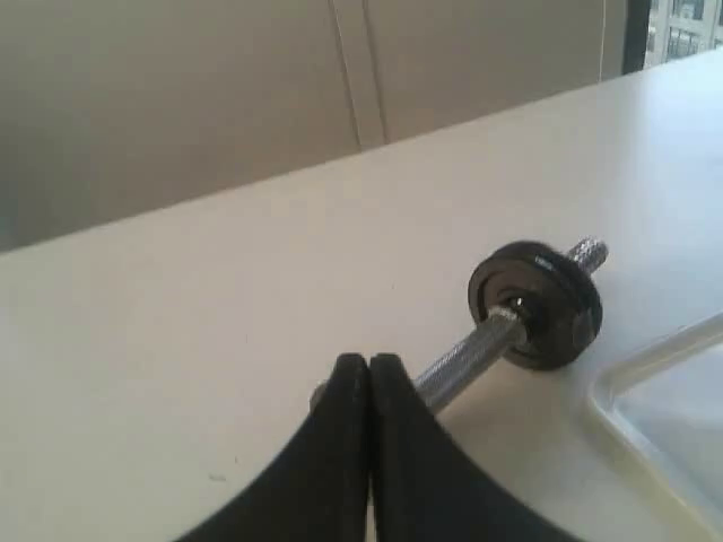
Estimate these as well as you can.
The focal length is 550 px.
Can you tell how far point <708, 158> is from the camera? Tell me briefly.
In camera coordinates, point <708, 158> has a depth of 24.5 inches.

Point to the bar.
<463, 364>

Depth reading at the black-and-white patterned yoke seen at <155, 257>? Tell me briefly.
I'd need a view that shows the black-and-white patterned yoke, and this one doesn't.

